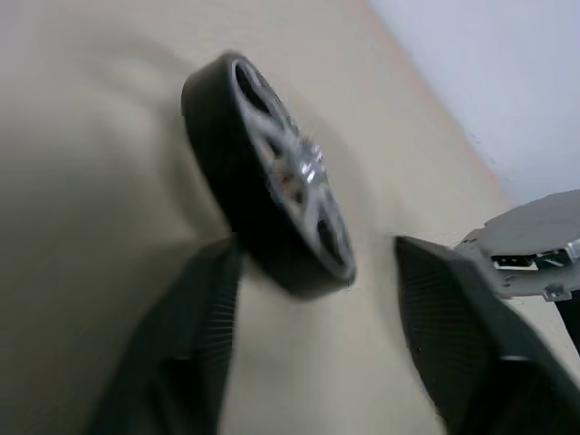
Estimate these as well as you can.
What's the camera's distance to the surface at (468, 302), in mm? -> about 66 millimetres
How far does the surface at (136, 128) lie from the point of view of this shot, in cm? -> about 11.4 centimetres
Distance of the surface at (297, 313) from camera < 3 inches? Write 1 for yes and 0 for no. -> 0
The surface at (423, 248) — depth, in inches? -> about 3.5 inches
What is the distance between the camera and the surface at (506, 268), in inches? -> about 6.2 inches
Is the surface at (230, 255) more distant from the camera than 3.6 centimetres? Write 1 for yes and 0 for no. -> 1
